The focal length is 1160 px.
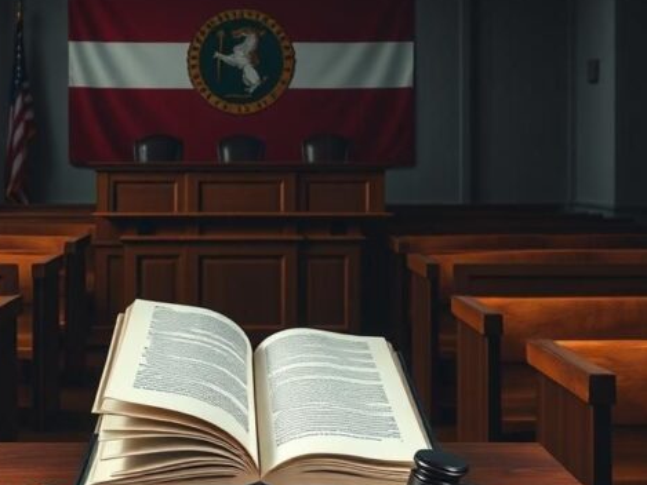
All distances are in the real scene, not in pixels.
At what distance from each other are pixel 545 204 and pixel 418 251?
542cm

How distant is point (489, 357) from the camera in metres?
2.77

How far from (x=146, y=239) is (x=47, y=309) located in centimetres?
196

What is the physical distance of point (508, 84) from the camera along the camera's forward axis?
33.9 feet

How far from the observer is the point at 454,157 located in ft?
33.7

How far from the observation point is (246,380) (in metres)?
1.36

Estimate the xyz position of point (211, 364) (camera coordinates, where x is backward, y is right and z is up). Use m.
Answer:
(-1.33, -0.13, -0.14)

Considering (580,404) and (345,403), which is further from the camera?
(580,404)

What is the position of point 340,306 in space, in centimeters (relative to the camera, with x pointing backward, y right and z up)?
(-634, 9, -35)

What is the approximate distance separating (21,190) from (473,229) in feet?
14.8

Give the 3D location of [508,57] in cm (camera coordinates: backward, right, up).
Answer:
(-1033, 163, 164)

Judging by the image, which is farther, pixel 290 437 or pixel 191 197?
pixel 191 197

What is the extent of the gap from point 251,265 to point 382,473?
5111 millimetres

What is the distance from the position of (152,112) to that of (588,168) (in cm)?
370

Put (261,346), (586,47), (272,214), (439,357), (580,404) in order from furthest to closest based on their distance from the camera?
1. (586,47)
2. (272,214)
3. (439,357)
4. (580,404)
5. (261,346)

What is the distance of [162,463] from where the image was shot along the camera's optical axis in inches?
45.7

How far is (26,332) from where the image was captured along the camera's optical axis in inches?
170

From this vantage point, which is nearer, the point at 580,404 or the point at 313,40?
the point at 580,404

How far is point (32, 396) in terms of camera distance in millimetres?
4030

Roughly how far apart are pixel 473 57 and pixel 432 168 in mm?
1047

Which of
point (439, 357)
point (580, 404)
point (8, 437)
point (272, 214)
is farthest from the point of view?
point (272, 214)

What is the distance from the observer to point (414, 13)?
10.1 meters

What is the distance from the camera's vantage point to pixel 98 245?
629cm
